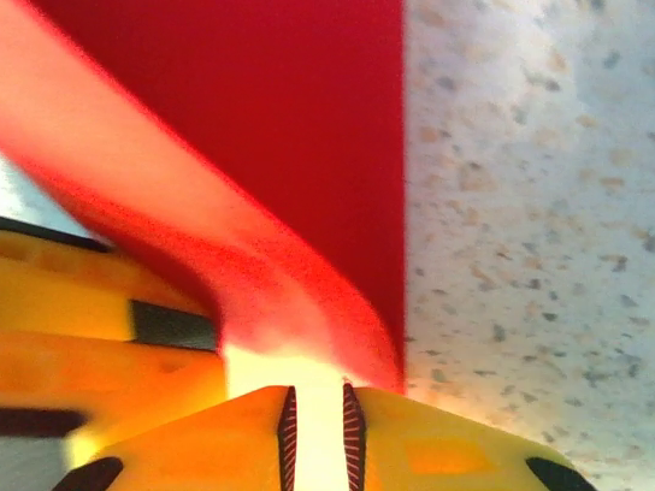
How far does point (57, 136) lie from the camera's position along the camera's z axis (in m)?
0.11

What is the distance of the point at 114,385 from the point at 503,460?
6.2cm

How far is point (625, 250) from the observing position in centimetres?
6.6

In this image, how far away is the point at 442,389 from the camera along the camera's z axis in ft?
0.30

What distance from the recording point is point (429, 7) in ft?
0.22

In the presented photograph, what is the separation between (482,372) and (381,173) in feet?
0.13

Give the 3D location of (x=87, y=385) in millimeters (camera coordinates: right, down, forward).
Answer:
(-40, 23, 76)

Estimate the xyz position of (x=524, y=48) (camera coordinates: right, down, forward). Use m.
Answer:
(0.026, -0.026, 0.063)

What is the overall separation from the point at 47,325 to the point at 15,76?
0.06 meters

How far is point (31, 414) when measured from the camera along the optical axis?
0.222 ft

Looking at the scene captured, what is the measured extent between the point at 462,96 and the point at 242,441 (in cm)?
6.0

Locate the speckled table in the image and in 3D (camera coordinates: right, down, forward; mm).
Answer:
(553, 181), at (32, -9, 67)

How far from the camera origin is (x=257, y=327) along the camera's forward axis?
0.360ft

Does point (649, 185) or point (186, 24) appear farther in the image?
point (186, 24)

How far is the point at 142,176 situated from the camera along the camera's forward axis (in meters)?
0.10

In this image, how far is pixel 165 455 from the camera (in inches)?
2.58

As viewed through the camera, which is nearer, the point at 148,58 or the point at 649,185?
the point at 649,185
